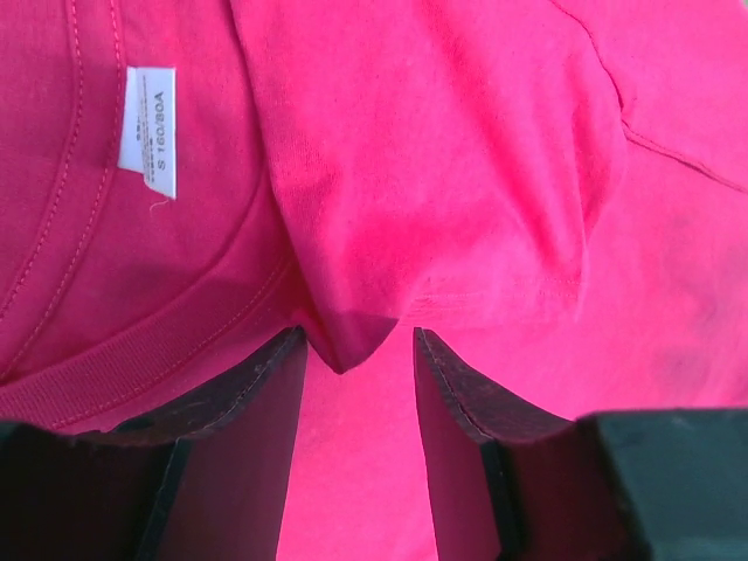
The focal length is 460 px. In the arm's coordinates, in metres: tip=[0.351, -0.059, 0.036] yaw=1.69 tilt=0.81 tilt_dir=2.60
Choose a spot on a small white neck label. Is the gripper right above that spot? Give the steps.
Small white neck label: at (149, 123)
Where the gripper would land: (352, 332)
Offset right in the picture ~ -0.056 m
Offset up in the picture ~ 0.064 m
Picture right, in the arm's axes = (cos(yaw), sin(yaw)) = (cos(1.69), sin(1.69)) = (-0.119, 0.993)
Picture up, in the arm's axes = (-sin(yaw), cos(yaw)) = (-0.993, -0.119)
Move = offset right * picture right + offset up * picture up = -0.056 * (-0.119, 0.993) + 0.064 * (-0.993, -0.119) = (-0.057, -0.063) m
Goal = tip + move = (0.351, -0.059) + (-0.057, -0.063) = (0.294, -0.122) m
Distance to move = sqrt((-0.057)**2 + (-0.063)**2) = 0.085 m
Lined up (within 0.02 m)? 0.085 >= 0.02, so no
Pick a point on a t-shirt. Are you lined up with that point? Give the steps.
T-shirt: at (512, 178)
Where the gripper would land: (352, 332)
Offset right in the picture ~ 0.084 m
Offset up in the picture ~ 0.047 m
Picture right, in the arm's axes = (cos(yaw), sin(yaw)) = (cos(1.69), sin(1.69)) = (-0.119, 0.993)
Picture up, in the arm's axes = (-sin(yaw), cos(yaw)) = (-0.993, -0.119)
Move = offset right * picture right + offset up * picture up = 0.084 * (-0.119, 0.993) + 0.047 * (-0.993, -0.119) = (-0.057, 0.078) m
Goal = tip + move = (0.351, -0.059) + (-0.057, 0.078) = (0.294, 0.019) m
Distance to move = sqrt((-0.057)**2 + 0.078**2) = 0.097 m
Lined up (within 0.02 m)? 0.097 >= 0.02, so no
